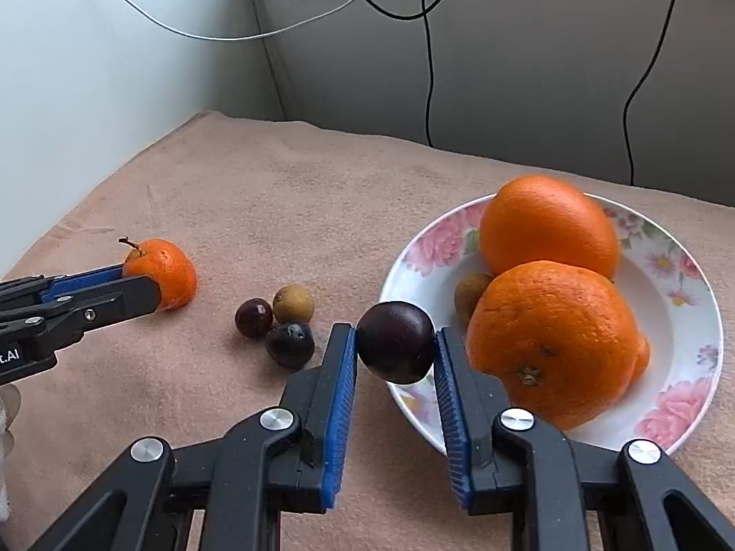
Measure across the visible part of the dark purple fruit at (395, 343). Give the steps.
Physical size: about 2.3 cm
Edge pixels: (395, 301), (395, 383)
Apparent size = 383 - 301 = 82 px
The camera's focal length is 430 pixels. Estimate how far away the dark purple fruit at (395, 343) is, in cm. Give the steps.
Depth = focal length * physical size / apparent size = 430 * 2.3 / 82 = 12.1 cm
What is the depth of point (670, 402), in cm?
15.1
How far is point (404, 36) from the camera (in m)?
0.452
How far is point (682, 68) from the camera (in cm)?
32.0
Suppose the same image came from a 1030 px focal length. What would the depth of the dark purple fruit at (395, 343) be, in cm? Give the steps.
Depth = focal length * physical size / apparent size = 1030 * 2.3 / 82 = 28.9 cm
